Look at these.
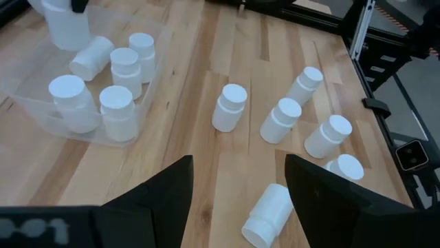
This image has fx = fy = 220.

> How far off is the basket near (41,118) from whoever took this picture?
The depth is 25.9cm.
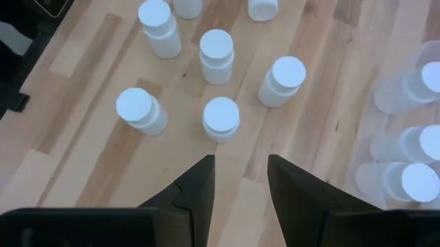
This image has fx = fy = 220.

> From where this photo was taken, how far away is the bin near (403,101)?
Roughly 26.2cm.
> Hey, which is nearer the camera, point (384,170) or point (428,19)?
It's point (384,170).
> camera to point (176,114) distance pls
Roughly 29.4cm from the viewpoint.
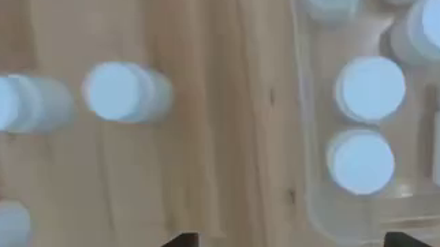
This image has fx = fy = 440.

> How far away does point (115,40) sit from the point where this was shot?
Maybe 35.6cm.
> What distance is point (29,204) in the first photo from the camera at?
Around 23.8cm.
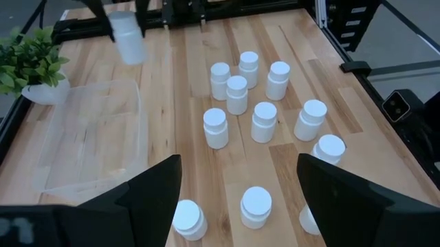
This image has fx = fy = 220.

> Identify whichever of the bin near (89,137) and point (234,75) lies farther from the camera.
Point (234,75).
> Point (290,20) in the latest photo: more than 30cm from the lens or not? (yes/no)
Yes.
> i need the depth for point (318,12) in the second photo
32.9cm.
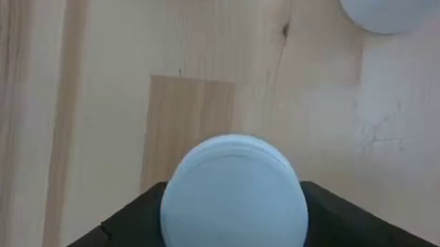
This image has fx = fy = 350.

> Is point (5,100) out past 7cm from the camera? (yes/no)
Yes.
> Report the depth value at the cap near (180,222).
8.2cm from the camera.
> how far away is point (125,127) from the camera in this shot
15.5cm, roughly.
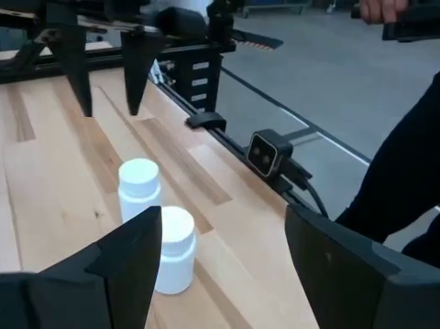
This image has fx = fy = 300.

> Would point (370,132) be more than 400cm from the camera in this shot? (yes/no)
No.
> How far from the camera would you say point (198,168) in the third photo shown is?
It's roughly 34.7cm from the lens.
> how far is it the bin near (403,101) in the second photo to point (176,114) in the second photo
About 27.6cm, straight-line.
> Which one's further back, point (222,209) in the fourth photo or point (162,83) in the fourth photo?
That would be point (162,83) in the fourth photo.
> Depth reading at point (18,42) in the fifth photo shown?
That's 15.8cm.
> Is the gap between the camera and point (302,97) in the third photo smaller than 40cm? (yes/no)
Yes.
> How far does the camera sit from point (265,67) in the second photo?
Around 30.9cm.
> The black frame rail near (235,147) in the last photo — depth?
About 43.3cm.
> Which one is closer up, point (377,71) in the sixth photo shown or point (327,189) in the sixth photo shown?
Going with point (327,189) in the sixth photo shown.
